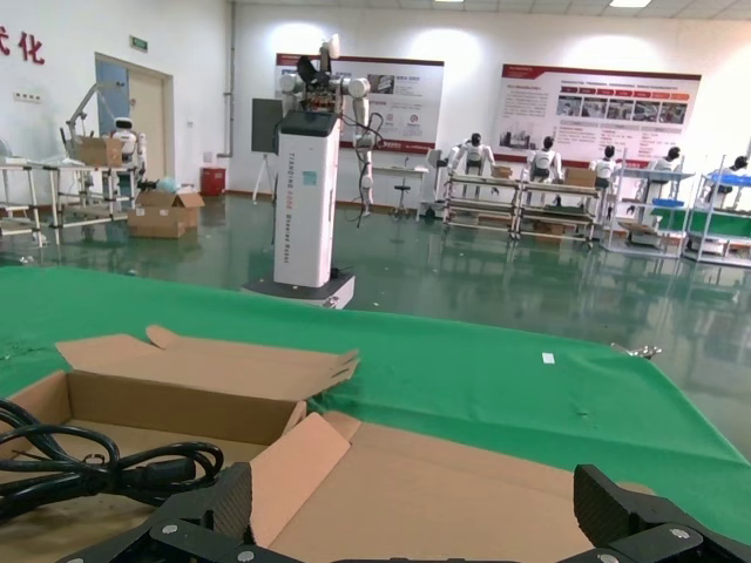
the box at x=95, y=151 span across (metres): 0.29
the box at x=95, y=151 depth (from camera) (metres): 4.58
